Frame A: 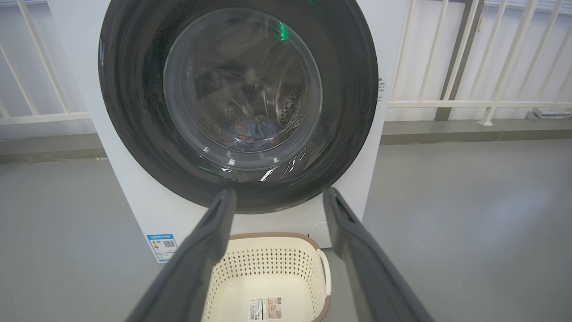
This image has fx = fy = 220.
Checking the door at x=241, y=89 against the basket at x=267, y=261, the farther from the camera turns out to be the basket.
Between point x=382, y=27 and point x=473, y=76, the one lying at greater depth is point x=473, y=76.
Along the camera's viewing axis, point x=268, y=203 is eighteen inches out.
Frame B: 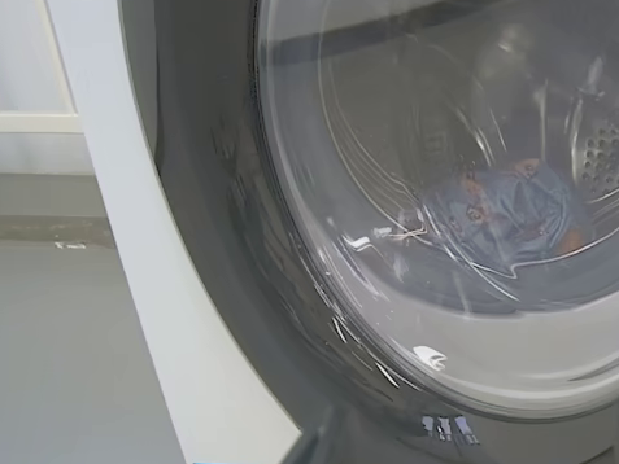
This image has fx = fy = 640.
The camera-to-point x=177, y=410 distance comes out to twenty-three inches.
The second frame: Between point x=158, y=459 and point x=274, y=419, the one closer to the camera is point x=274, y=419.
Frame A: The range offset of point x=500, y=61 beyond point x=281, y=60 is thirty-one inches.
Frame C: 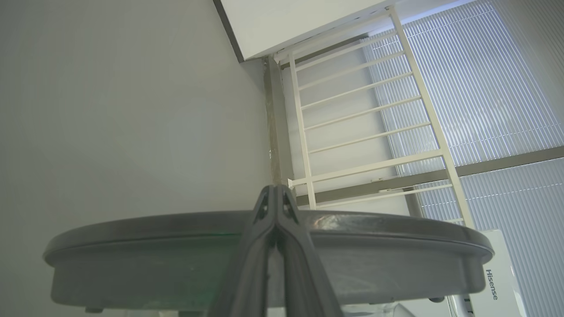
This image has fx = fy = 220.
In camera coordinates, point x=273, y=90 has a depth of fifty-nine inches.
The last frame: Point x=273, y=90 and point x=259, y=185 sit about twenty-seven inches from each other.
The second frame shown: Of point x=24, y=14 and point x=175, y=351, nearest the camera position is point x=175, y=351.
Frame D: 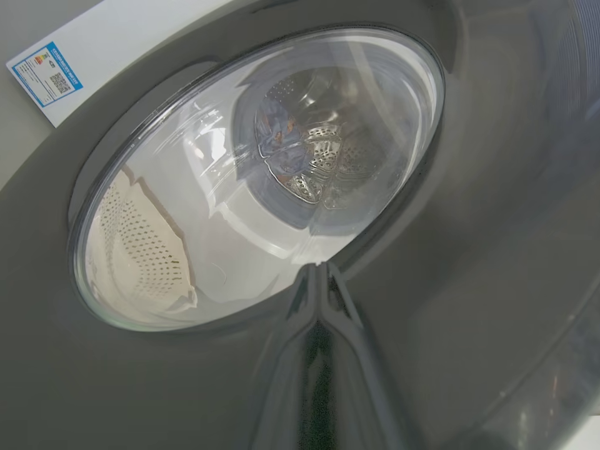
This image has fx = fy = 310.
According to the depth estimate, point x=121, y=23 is sixteen inches from the camera.
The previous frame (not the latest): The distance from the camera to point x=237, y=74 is fifty inches.
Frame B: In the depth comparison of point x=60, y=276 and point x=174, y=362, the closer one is point x=174, y=362.
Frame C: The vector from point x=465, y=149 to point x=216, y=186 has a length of fifty-seven inches.
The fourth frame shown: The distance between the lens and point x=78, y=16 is sixteen inches.
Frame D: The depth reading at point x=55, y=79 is nineteen inches.
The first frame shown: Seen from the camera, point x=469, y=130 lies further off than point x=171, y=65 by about thirty-seven inches.
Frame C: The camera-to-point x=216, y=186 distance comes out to thirty-four inches.
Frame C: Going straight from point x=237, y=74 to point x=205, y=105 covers seventeen inches.
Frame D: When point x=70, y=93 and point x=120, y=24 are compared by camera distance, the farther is point x=70, y=93.
